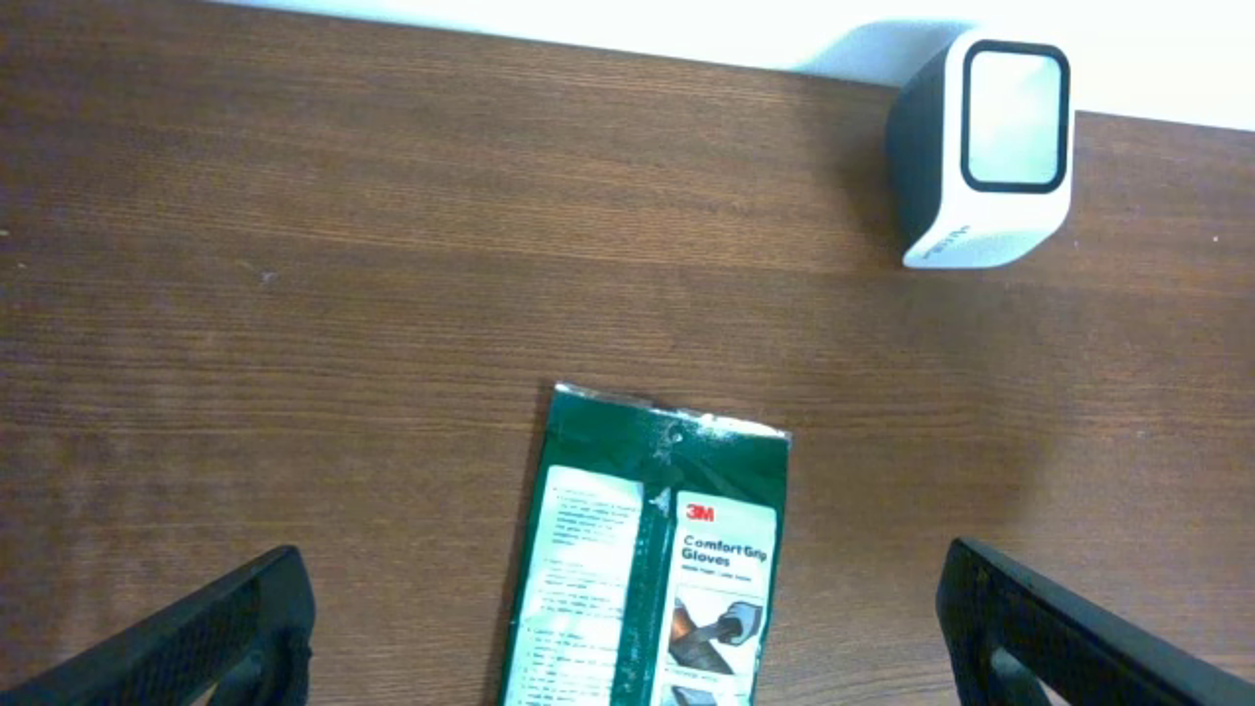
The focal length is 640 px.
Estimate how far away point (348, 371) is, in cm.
33.4
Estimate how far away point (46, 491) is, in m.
0.294
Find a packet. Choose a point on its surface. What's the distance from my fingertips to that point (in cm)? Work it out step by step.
Where the fingertips would meet: at (623, 580), depth ≈ 9.5 cm
Packet: at (655, 522), depth ≈ 34.1 cm
Forward = object depth − fingertip depth = 34.1 − 9.5 = 24.6 cm
Right of the fingertips ≈ 1.5 cm
Down from the fingertips ≈ 5.6 cm
Distance = √(forward² + right² + down²) = √(24.6² + 1.5² + 5.6²) = 25.3 cm
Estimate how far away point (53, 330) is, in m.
0.311
